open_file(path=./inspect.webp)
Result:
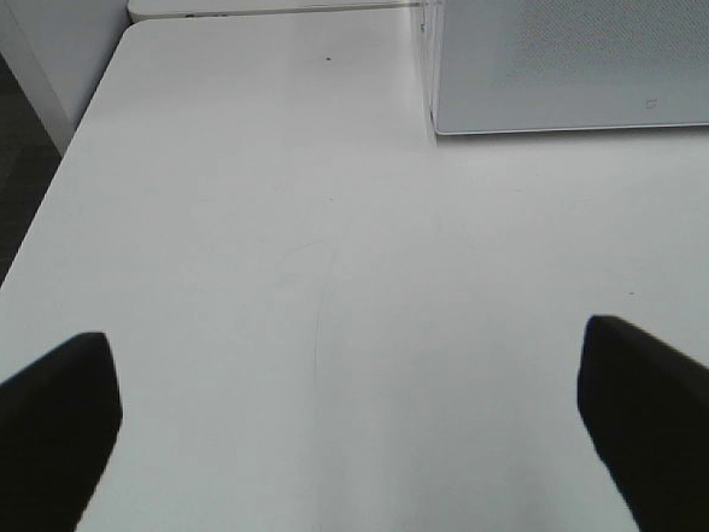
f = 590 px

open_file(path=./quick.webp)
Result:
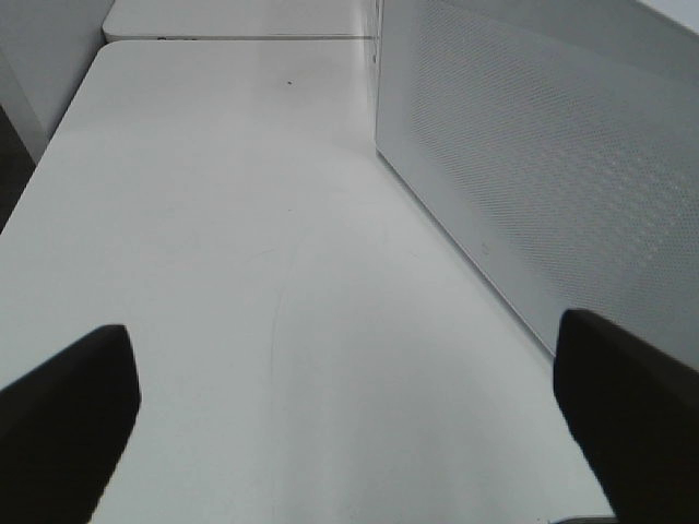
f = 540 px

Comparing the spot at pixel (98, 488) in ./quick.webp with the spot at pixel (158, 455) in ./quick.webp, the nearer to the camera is the spot at pixel (98, 488) in ./quick.webp.
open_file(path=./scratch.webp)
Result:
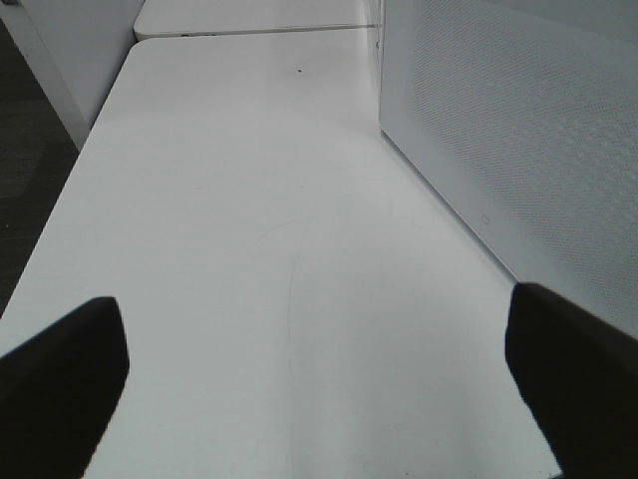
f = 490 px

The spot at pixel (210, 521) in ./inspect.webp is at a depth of 34.4cm.
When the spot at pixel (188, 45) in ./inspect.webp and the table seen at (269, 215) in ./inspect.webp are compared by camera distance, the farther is the spot at pixel (188, 45) in ./inspect.webp.
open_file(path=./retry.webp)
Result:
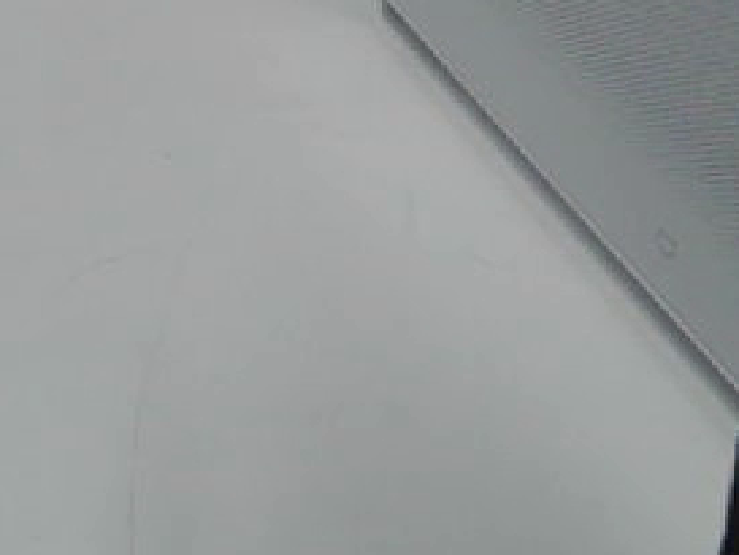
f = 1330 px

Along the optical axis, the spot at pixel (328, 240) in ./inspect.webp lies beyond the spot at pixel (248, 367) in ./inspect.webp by 6.5cm.
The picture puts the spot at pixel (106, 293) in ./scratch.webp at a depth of 43.3cm.
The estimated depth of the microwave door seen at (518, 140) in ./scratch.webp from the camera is 34.8cm.
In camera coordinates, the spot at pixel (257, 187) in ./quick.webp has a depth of 51.7cm.
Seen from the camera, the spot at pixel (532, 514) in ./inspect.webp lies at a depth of 33.7cm.
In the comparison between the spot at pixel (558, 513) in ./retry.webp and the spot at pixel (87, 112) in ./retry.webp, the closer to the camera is the spot at pixel (558, 513) in ./retry.webp.
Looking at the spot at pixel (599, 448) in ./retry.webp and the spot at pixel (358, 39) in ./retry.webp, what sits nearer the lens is the spot at pixel (599, 448) in ./retry.webp.
